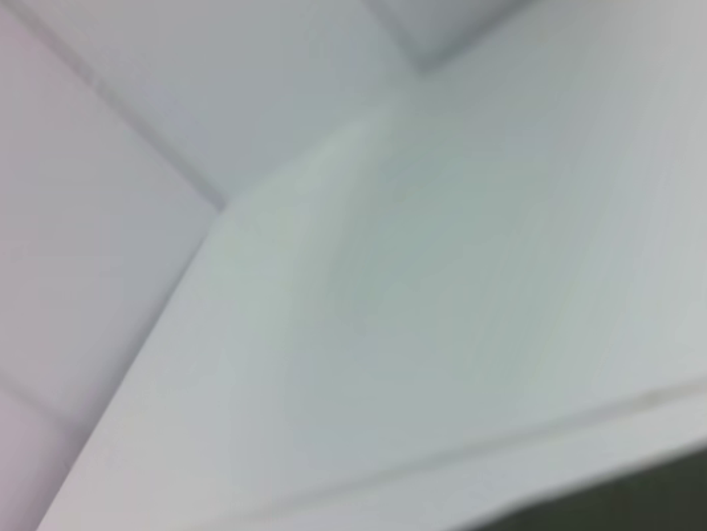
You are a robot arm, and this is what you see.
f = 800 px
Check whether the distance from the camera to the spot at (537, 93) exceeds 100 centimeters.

no

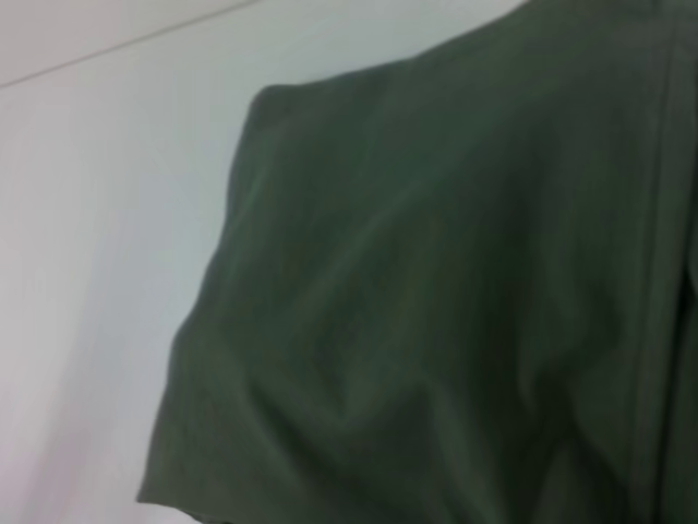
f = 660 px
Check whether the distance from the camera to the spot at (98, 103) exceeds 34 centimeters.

yes

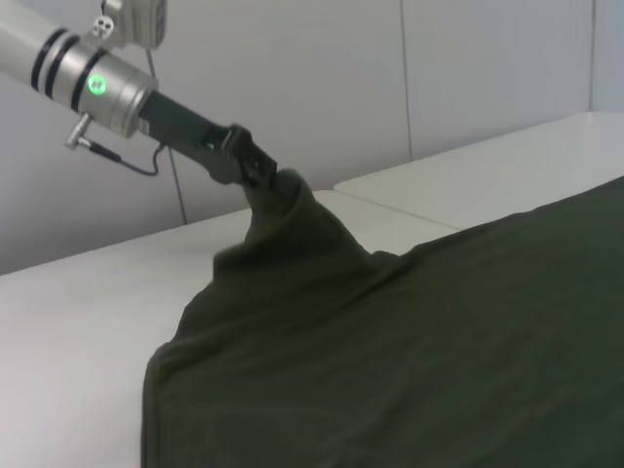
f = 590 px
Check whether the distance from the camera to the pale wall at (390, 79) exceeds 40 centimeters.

yes

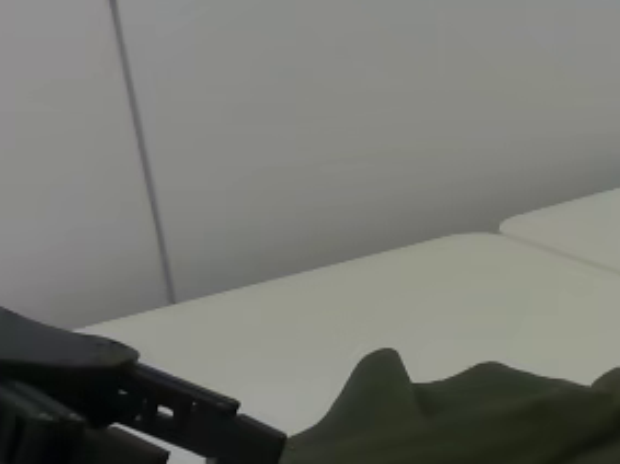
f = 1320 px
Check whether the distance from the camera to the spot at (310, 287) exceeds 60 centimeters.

yes

